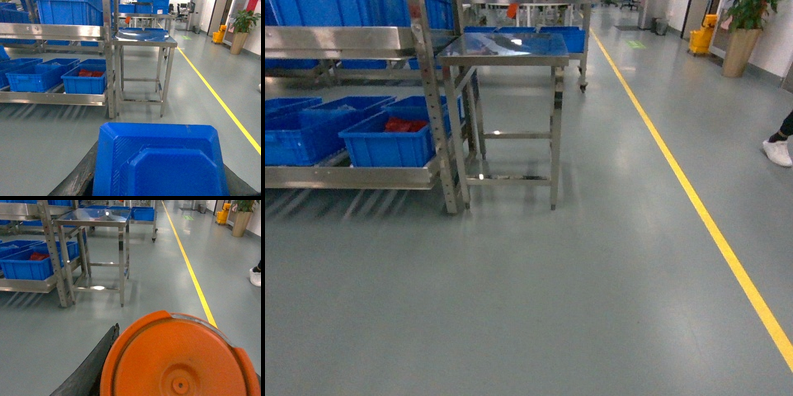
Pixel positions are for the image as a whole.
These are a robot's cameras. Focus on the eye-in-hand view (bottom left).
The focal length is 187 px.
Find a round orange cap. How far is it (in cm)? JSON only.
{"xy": [181, 354], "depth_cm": 7.0}
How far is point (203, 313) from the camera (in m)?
1.753
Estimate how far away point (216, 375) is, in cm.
6.7
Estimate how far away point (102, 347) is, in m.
0.077
